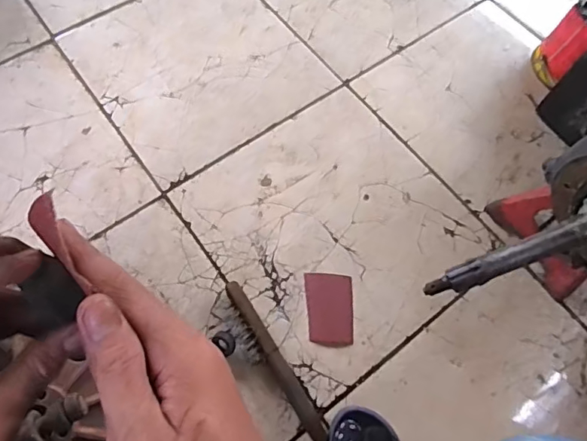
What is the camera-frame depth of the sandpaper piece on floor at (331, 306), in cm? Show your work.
Edges: (327, 273), (330, 347)
Real span across the line of sight ≈ 11.3 cm
Apparent span = √((330 - 327)² + (347 - 273)²) = 74 px
Focal length ≈ 480 px
Depth = focal length · real span / apparent span = 480 · 11.3 / 74 = 73.3 cm
